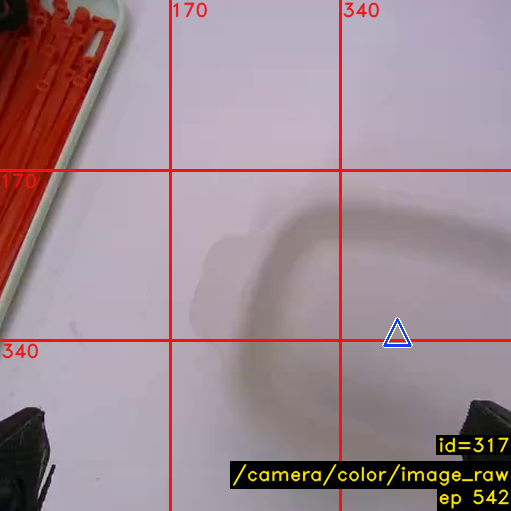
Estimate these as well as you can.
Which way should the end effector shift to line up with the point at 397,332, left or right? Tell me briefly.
My answer: right.
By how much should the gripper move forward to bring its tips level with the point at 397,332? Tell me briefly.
14.1 centimeters more.
